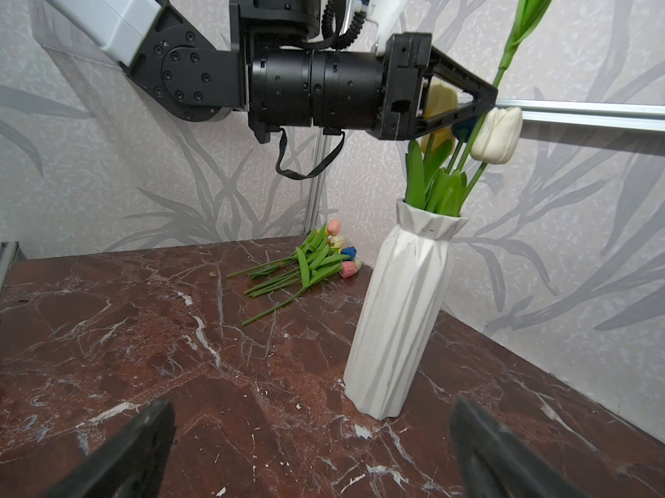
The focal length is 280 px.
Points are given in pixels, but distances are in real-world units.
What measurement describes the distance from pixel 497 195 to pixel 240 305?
537mm

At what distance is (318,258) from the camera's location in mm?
656

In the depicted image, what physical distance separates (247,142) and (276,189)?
0.519ft

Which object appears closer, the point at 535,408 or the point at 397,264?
the point at 397,264

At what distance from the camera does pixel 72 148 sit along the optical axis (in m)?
0.519

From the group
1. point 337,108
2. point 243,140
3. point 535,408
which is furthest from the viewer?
point 243,140

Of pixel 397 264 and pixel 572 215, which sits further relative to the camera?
pixel 572 215

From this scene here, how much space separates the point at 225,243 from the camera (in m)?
0.704

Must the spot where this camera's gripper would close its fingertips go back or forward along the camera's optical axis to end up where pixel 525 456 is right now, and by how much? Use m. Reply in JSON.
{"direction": "back", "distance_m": 0.023}

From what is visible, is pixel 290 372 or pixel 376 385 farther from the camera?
pixel 290 372

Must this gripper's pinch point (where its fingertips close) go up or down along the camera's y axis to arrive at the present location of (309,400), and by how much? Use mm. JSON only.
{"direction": "down", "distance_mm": 126}

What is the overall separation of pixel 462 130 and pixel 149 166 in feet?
2.134

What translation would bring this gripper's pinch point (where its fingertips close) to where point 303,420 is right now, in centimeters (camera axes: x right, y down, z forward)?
(-2.6, 13.4, 22.7)

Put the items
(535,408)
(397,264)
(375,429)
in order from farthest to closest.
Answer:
(535,408) → (375,429) → (397,264)

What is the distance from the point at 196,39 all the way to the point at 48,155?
0.543 meters

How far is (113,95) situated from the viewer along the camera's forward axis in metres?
0.534

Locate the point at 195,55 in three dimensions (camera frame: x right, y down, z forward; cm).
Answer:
(-10.1, -13.3, 19.9)

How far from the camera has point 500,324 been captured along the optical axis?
23.72 inches

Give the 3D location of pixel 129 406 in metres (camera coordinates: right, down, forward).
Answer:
(-0.220, 0.159, 0.283)

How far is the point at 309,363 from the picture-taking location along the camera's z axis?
0.404 m

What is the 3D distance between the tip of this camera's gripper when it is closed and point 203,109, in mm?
220

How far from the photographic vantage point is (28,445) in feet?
0.750

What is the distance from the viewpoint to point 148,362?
13.31 inches

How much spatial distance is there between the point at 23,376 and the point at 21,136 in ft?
1.438

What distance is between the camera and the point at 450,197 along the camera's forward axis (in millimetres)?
290

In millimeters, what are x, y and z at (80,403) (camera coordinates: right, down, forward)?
(-266, 153, 272)

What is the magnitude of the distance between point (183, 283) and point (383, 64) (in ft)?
1.545
